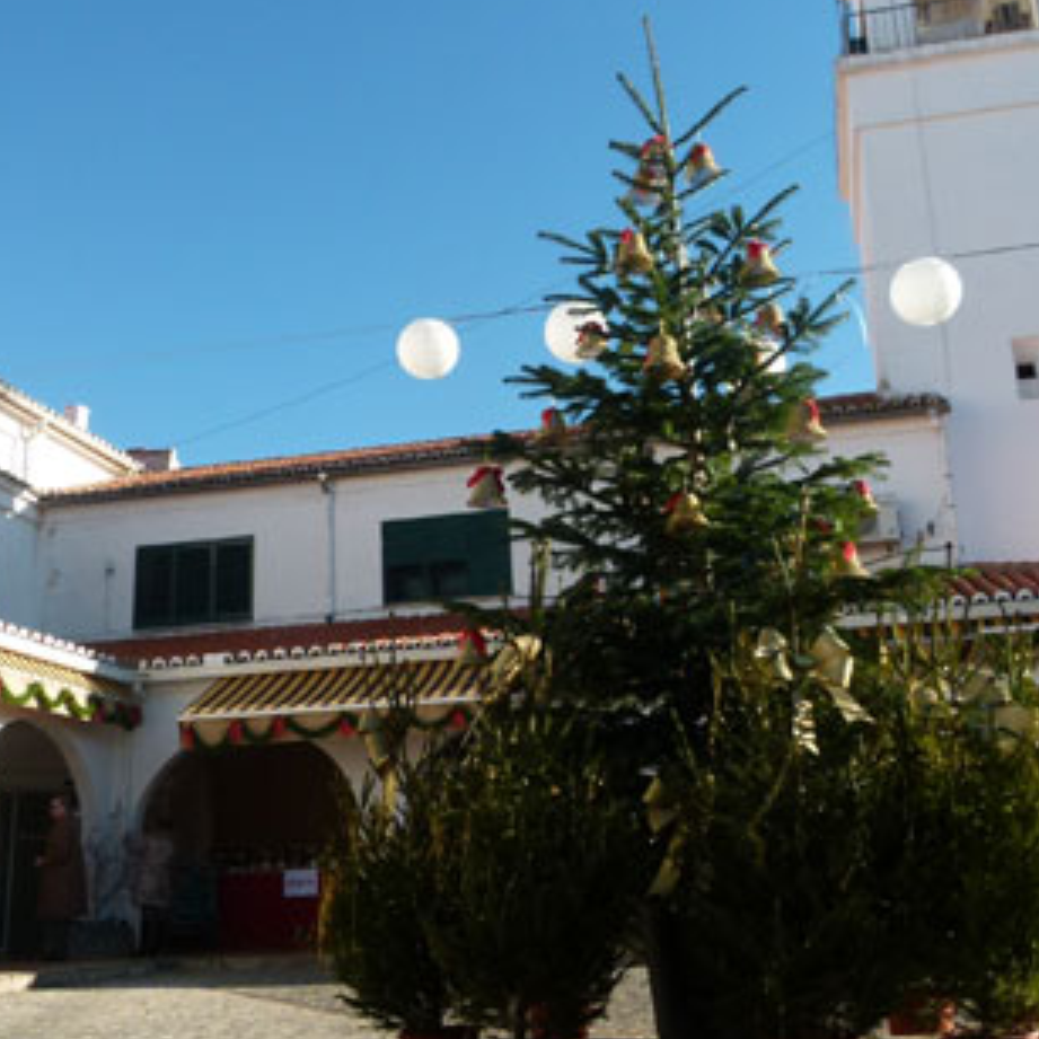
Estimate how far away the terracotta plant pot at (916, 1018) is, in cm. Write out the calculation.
Endpoints: (886, 1019), (953, 1021)
Real size ≈ 30.6 cm
Size in the image = sqrt((953 - 886)^2 + (1021 - 1019)^2) = 67 px
Focal length ≈ 1380 px
Depth = focal length * real size / size in the image = 1380 * 30.6 / 67 = 630.3 cm
